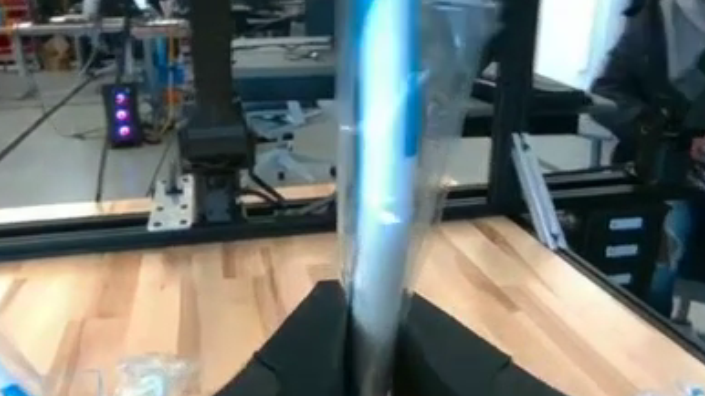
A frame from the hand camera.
The gap from the gripper tips to the wrapped brush seen at (382, 92) is around five centimetres.
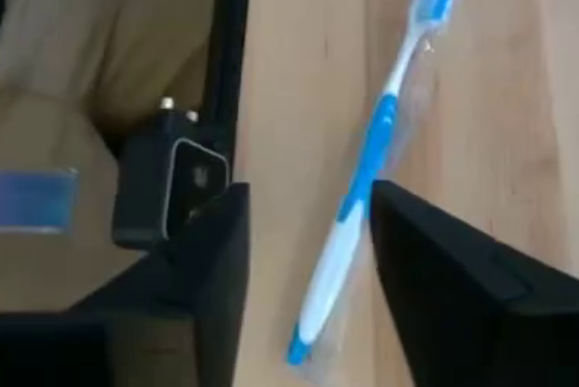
The gap from the gripper tips to the black frame rail seen at (237, 34) is around seventeen centimetres.
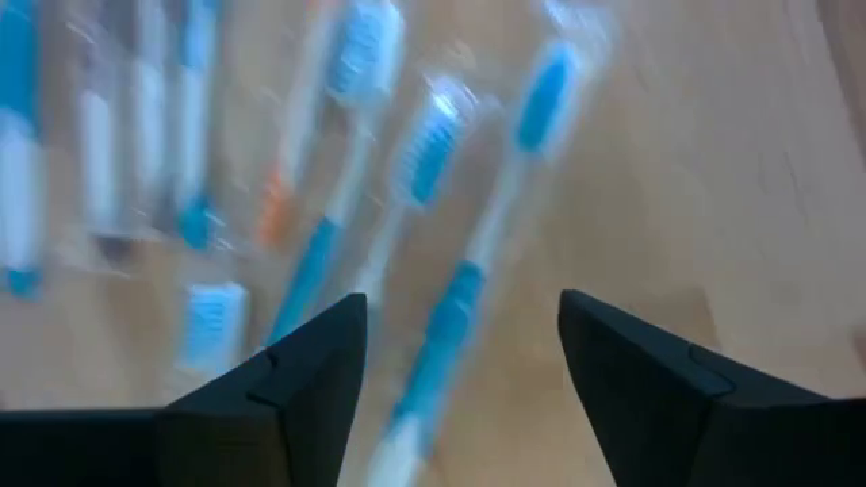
The gap from the gripper tips to the blue-handled toothbrush seen at (453, 325) is around three centimetres.
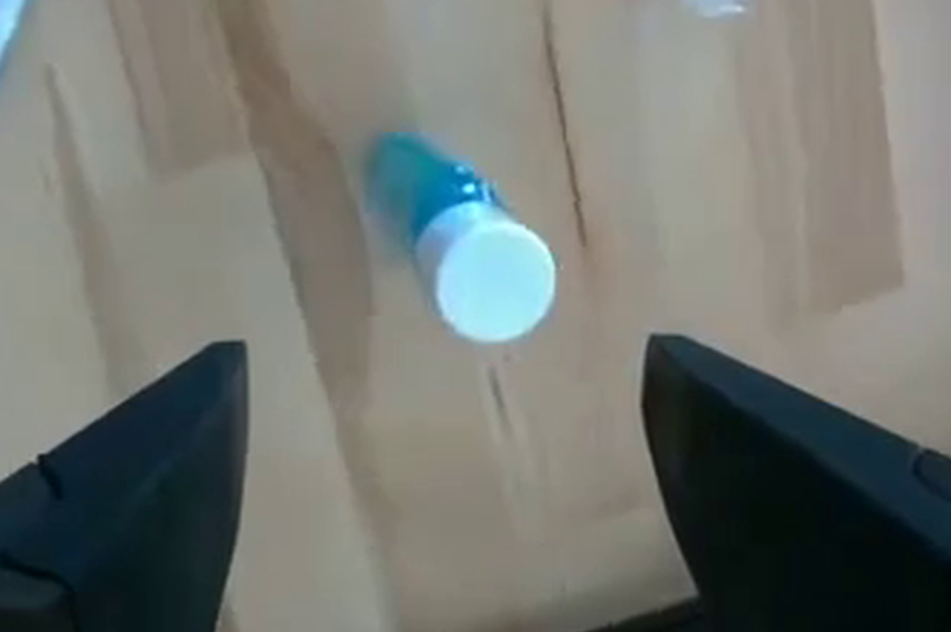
The gap from the gripper tips to the white cap seen at (464, 251) is around seven centimetres.
